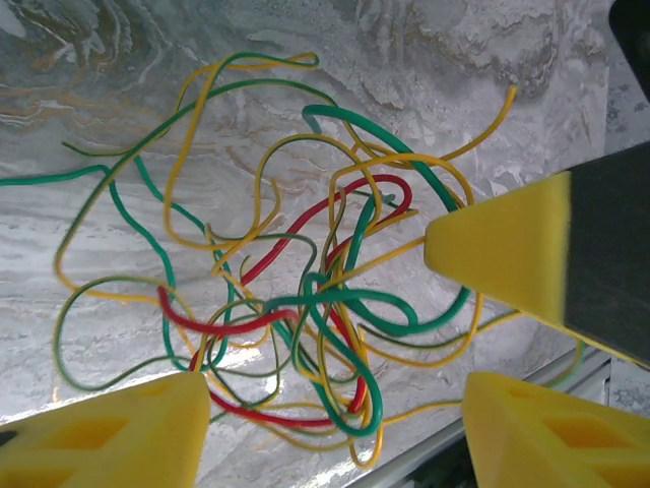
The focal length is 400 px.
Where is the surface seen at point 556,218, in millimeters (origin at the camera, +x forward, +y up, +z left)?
(89, 6, -51)

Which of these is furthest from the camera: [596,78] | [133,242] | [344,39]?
[596,78]

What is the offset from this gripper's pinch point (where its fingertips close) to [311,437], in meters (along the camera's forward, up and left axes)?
(0.173, -0.094, 0.014)

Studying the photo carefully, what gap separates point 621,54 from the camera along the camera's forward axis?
494 mm

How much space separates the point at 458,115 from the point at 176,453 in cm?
31.3

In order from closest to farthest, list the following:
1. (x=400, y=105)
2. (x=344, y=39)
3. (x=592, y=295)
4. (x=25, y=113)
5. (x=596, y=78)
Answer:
(x=592, y=295)
(x=25, y=113)
(x=344, y=39)
(x=400, y=105)
(x=596, y=78)

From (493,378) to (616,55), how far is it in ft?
1.88

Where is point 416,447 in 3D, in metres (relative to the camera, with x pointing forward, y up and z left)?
(0.334, -0.171, -0.073)

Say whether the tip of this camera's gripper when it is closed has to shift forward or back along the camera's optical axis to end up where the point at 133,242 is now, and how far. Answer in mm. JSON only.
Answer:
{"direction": "forward", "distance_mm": 97}

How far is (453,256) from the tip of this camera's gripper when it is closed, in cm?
4.8

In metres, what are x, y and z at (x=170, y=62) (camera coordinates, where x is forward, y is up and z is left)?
(0.191, 0.088, 0.077)

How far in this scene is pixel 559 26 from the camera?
1.301 ft

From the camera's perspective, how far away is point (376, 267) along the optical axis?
0.28 metres

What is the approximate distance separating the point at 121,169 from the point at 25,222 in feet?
0.14

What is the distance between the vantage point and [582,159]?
0.46m

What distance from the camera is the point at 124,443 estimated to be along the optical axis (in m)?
0.06

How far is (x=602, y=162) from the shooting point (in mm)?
86

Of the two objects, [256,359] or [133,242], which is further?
[256,359]

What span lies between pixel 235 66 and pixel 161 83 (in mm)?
40

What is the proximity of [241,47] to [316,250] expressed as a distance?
0.12 metres

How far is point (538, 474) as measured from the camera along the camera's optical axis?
61mm

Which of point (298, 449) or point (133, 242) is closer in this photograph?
point (133, 242)

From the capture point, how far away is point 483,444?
0.08 m

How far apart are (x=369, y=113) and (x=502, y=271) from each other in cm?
19.3

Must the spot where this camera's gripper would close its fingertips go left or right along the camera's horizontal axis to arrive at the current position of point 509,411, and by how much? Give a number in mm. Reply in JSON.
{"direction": "right", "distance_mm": 31}

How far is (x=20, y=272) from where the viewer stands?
0.542 feet

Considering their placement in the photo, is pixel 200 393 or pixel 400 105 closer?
pixel 200 393
